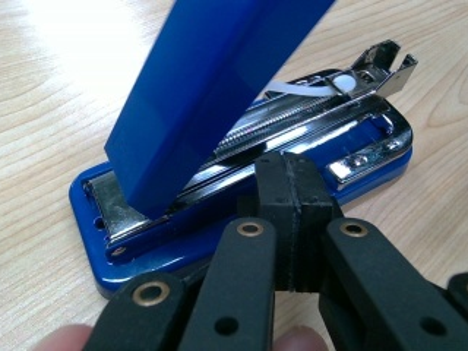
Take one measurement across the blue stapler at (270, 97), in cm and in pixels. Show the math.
True span ≈ 12.7 cm
Edges: (79, 174), (398, 47)
Span in the image = √((398 − 79)² + (174 − 47)²) = 343 px
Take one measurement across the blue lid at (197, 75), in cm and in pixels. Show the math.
True span ≈ 2.5 cm
Edges: (156, 43), (241, 111)
Span in the image = √((241 − 156)² + (111 − 43)²) = 109 px
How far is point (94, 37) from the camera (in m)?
0.174
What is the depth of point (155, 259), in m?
0.097
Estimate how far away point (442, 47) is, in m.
0.196
